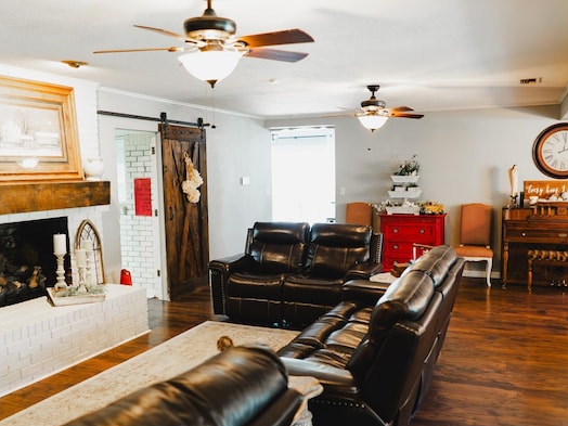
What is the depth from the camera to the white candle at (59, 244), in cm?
448.0
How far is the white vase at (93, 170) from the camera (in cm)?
488.7
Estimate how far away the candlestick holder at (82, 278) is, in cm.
463.5
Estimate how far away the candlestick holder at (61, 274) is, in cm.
456.2
